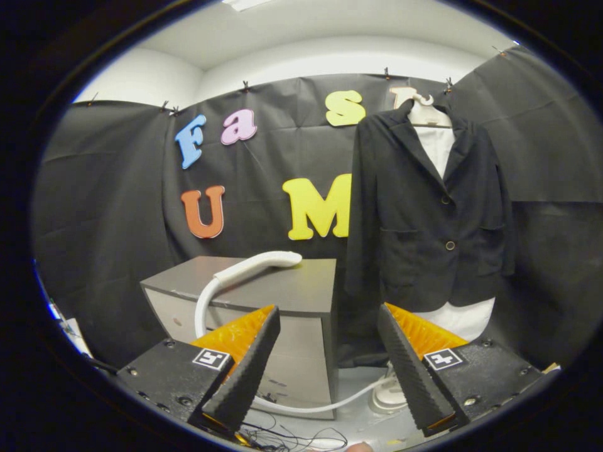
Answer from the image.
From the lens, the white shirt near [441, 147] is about 39.8 cm away.
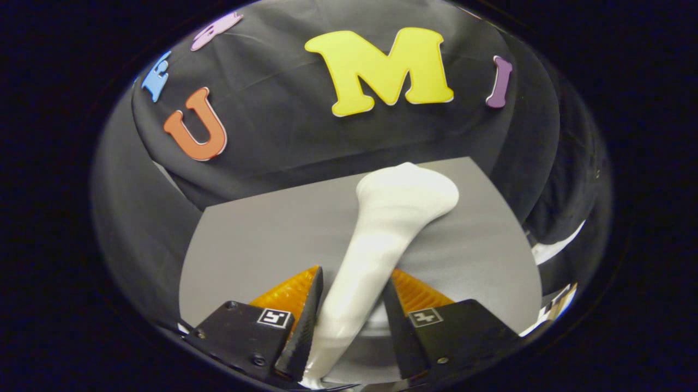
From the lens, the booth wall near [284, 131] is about 47.9 cm away.
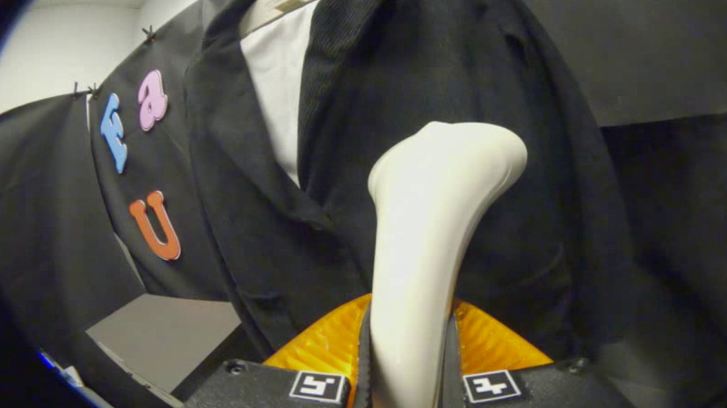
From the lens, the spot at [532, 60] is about 13.8 cm away.
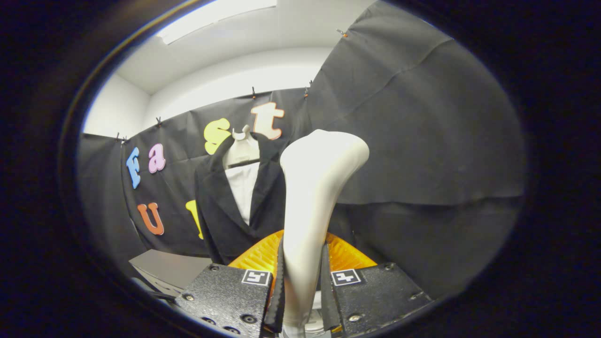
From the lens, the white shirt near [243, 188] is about 38.7 cm away.
